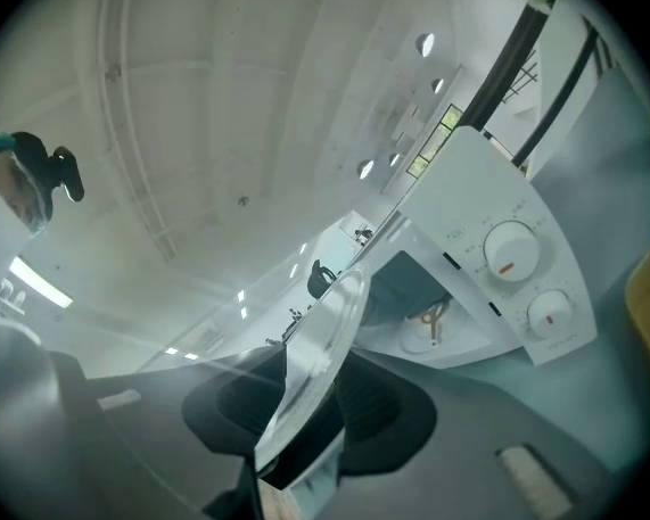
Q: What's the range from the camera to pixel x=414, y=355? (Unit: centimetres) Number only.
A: 28
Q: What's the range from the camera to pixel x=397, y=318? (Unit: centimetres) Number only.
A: 46
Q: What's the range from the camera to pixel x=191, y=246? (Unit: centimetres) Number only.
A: 226
